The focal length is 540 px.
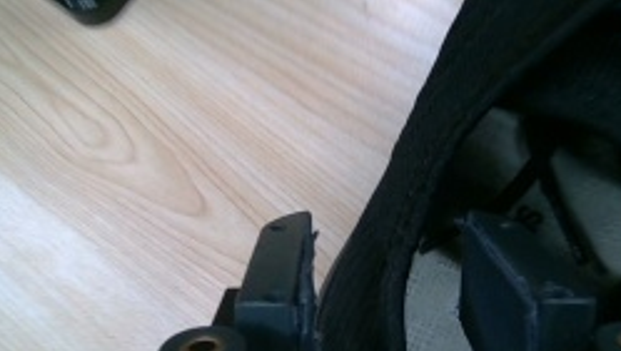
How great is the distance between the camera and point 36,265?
210 millimetres

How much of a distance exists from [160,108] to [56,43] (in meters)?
0.056

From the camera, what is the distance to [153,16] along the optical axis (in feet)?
0.756

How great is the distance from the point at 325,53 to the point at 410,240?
0.135 metres

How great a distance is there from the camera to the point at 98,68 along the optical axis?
0.228 meters

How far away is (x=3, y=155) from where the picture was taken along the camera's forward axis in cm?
22.4

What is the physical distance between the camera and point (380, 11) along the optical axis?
8.51 inches

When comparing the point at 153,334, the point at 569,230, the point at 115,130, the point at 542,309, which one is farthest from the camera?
the point at 115,130

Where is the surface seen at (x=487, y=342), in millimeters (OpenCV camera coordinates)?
(29, 27, 84)

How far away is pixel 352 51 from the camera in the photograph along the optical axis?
214 mm

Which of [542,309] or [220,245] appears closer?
[542,309]

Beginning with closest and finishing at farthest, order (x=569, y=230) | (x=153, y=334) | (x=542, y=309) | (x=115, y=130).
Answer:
1. (x=542, y=309)
2. (x=569, y=230)
3. (x=153, y=334)
4. (x=115, y=130)

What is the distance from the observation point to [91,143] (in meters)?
0.220

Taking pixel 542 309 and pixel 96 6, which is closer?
pixel 542 309

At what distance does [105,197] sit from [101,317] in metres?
0.045

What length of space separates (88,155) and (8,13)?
7.6cm

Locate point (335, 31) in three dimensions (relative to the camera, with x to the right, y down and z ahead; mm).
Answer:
(10, -56, 217)

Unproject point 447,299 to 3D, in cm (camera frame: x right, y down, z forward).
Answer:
(4.4, 4.0, 16.8)

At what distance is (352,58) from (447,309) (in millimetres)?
102

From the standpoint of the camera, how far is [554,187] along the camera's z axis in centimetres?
16.5

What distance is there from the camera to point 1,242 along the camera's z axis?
0.704ft

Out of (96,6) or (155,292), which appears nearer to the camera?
(155,292)

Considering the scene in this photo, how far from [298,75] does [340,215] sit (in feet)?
0.190
